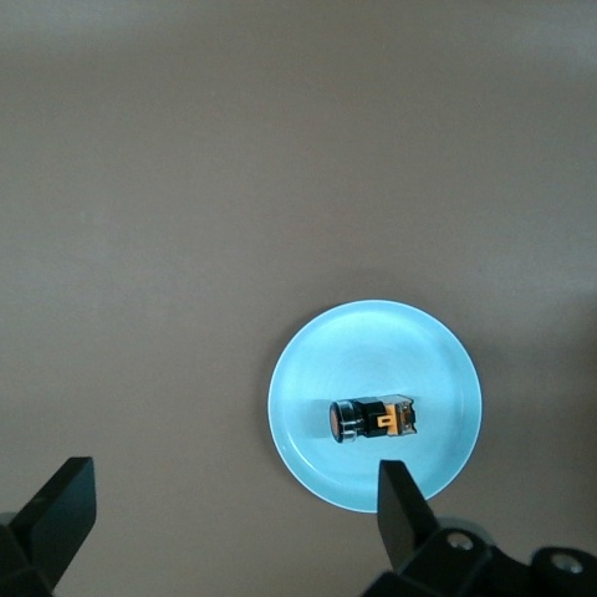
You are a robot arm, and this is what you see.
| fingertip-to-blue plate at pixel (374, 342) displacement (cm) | right by 11, then up by 0, then forward by 27 |
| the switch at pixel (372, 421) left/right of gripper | right |
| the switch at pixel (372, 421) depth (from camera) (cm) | 40 |
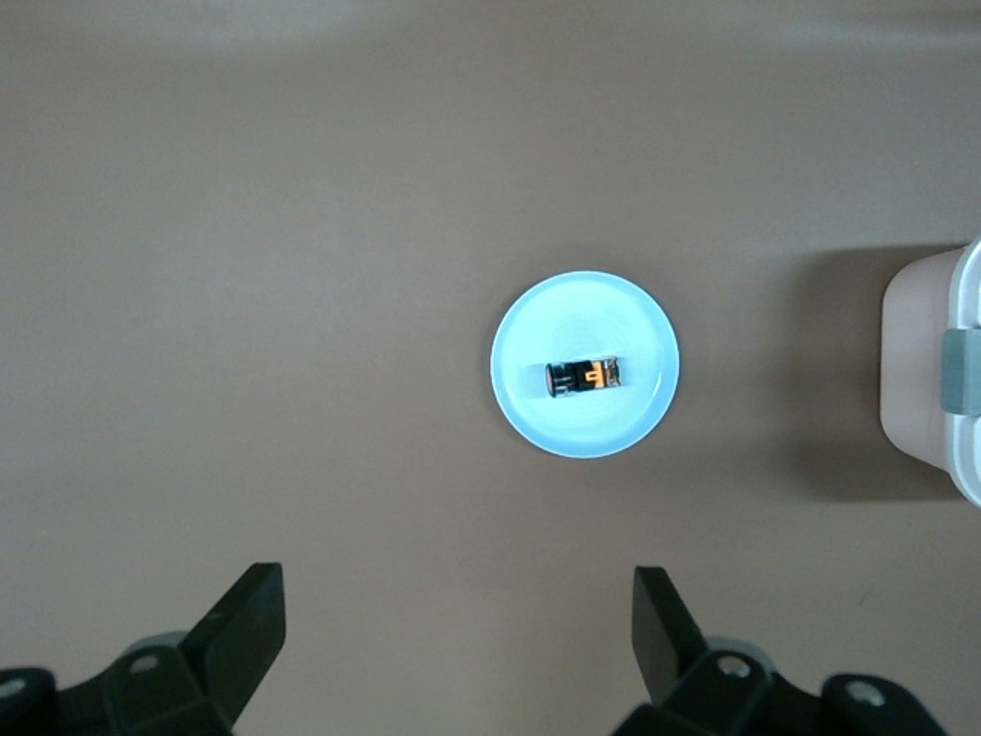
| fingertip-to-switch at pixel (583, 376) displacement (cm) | right by 9, then up by 2, then forward by 41 |
